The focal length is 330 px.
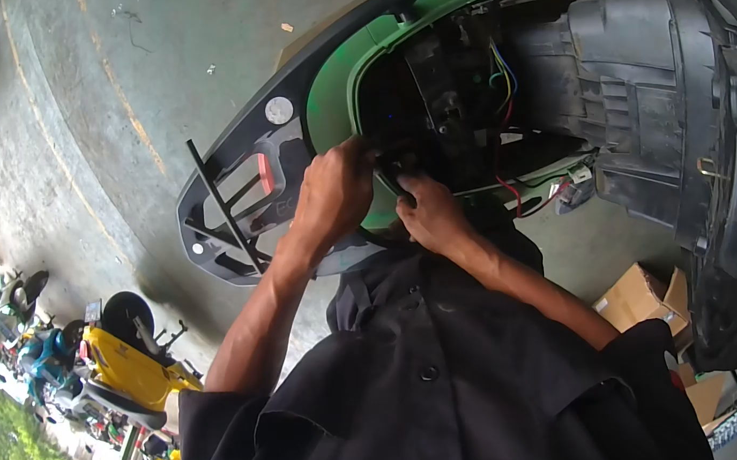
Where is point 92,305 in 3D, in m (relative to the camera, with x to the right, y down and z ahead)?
(-1.790, 0.459, 1.529)

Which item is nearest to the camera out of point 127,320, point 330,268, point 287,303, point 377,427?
point 377,427

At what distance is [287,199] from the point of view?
1.304ft

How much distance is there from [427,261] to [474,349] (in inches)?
6.79

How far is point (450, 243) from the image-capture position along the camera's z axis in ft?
1.225

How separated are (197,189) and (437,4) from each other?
15.48 inches

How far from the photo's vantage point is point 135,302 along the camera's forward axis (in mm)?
1937

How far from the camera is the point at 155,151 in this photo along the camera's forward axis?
4.496 ft

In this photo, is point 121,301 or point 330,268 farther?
point 121,301

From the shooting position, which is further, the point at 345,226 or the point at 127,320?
the point at 127,320

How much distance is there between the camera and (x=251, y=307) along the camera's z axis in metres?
0.313

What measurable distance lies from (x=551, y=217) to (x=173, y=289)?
7.867 ft

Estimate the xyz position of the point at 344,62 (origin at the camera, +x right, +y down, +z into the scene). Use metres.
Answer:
(-0.033, -0.220, 0.392)

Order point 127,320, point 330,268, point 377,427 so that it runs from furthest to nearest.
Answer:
point 127,320 > point 330,268 > point 377,427

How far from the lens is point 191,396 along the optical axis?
0.274 metres

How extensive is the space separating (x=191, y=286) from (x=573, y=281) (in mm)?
2367

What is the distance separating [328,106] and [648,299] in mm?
1834

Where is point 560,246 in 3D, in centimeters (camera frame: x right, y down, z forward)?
(101.7, 8.0, 154.2)

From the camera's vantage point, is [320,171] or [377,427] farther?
[320,171]

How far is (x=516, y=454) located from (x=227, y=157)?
398 millimetres

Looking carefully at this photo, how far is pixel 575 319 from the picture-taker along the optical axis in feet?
0.946

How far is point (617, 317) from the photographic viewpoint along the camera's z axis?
1574 millimetres

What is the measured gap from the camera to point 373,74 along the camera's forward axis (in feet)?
1.375
